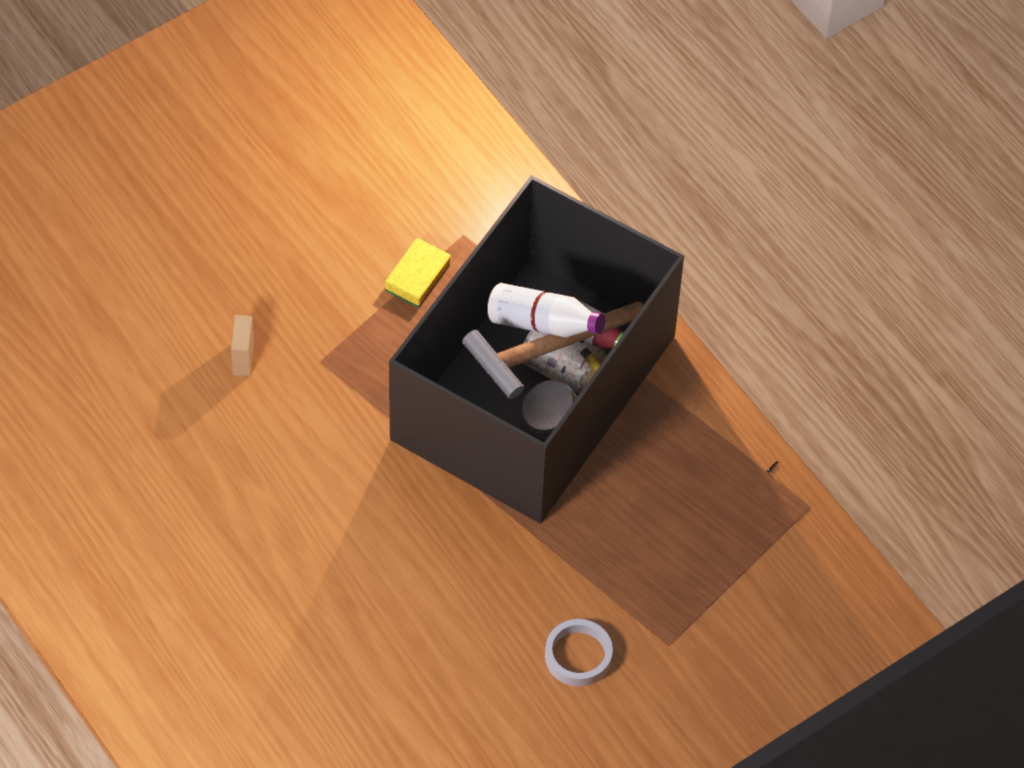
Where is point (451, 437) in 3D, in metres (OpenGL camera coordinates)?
(-0.086, -0.076, -5.091)

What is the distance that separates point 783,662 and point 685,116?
166.2 cm

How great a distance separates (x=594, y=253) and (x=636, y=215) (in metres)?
1.094

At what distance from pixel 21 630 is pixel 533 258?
0.957m

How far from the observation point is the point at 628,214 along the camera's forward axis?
6.333 m

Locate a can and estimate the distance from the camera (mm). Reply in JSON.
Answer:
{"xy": [546, 406], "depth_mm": 5187}

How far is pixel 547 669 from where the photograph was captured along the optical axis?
5024 millimetres

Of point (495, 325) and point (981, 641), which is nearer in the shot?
point (981, 641)

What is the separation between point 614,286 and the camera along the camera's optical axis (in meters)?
5.289

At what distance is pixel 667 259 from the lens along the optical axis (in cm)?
514.7

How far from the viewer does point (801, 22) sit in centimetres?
656.2

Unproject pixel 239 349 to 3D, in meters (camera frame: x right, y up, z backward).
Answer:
(-0.398, 0.050, -5.201)

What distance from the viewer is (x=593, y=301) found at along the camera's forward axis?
5338mm

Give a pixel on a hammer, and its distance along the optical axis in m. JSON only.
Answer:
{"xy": [534, 349], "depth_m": 5.072}

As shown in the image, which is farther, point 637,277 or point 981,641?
point 637,277

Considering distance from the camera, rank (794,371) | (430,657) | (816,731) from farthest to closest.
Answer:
(794,371) > (430,657) > (816,731)

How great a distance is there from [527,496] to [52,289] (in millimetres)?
807

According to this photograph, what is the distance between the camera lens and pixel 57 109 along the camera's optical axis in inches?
216.71

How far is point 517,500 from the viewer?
5126mm
